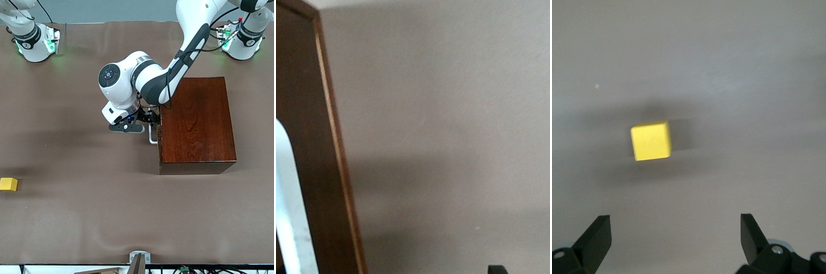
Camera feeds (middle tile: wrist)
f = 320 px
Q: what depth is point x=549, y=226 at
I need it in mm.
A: 249 millimeters.
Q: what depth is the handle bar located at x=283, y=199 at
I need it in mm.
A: 120 millimeters.
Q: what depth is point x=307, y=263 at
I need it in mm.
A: 125 millimeters.
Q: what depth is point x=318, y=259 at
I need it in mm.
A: 224 millimeters.
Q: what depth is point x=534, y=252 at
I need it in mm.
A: 254 millimeters.
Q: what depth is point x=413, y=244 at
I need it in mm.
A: 278 millimeters.
